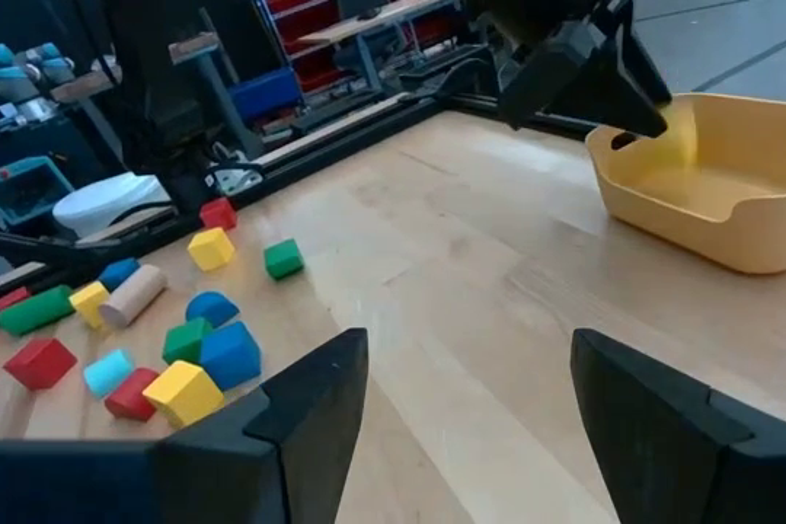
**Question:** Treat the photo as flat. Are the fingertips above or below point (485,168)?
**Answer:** Below.

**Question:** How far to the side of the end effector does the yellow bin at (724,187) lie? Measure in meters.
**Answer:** 0.205 meters right.

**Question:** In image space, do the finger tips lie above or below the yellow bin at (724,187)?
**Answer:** Below.

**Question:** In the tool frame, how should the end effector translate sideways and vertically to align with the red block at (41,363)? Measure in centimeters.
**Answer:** 32.3 centimeters left, 15.5 centimeters down.

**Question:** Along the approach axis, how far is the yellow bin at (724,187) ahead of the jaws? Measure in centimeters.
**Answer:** 24.2 centimeters.

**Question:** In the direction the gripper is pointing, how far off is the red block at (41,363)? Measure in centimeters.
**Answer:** 23.4 centimeters.

